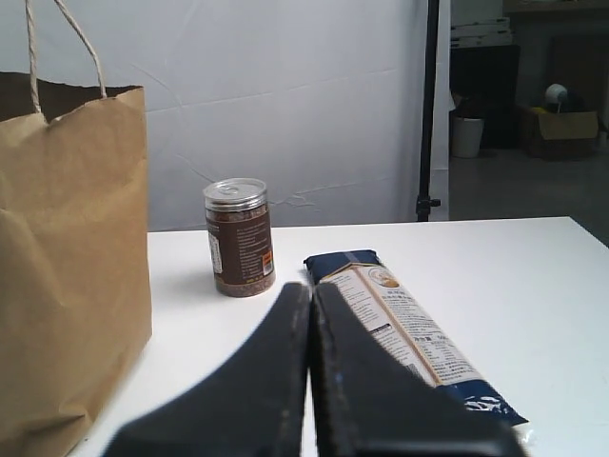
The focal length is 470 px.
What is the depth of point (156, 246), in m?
0.683
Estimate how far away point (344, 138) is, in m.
0.927
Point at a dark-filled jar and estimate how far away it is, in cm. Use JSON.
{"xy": [240, 239], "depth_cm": 51.5}
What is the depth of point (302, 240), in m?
0.673
